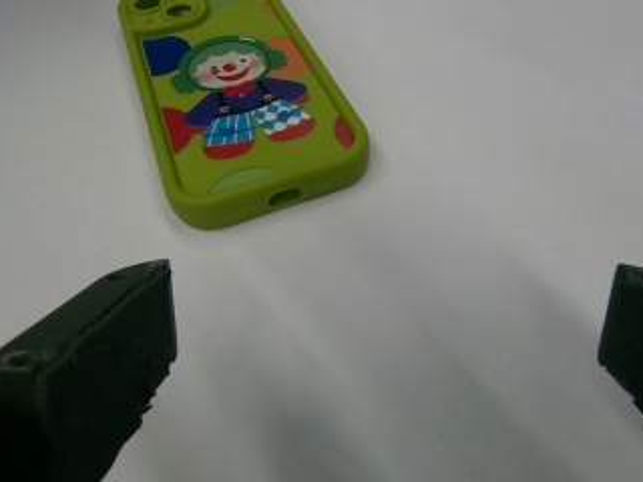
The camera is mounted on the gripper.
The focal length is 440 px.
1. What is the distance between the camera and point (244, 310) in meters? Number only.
0.136
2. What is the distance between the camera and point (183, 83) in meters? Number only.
0.180
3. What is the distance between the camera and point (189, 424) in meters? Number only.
0.119
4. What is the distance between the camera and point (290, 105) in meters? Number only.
0.170
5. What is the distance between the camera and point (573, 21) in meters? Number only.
0.210
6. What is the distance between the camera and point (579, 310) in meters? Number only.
0.128
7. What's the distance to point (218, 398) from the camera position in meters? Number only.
0.122
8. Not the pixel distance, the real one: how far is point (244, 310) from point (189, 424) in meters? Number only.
0.035
